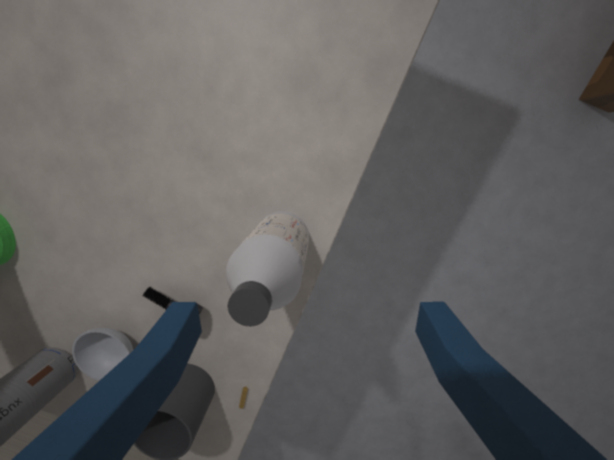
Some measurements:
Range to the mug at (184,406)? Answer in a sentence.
Looking through the camera, the mug at (184,406) is about 15.2 inches away.

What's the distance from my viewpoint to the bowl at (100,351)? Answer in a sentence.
In this image, the depth of the bowl at (100,351) is roughly 17.5 inches.

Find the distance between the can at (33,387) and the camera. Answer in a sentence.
Along the camera's viewing axis, the can at (33,387) is 15.5 inches out.

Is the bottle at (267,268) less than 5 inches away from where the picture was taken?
no

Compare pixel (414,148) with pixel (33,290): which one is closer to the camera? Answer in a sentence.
In the depth comparison of pixel (414,148) and pixel (33,290), the closer one is pixel (33,290).

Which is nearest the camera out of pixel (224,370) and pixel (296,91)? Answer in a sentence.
Measured from the camera, the closer of pixel (224,370) and pixel (296,91) is pixel (296,91).

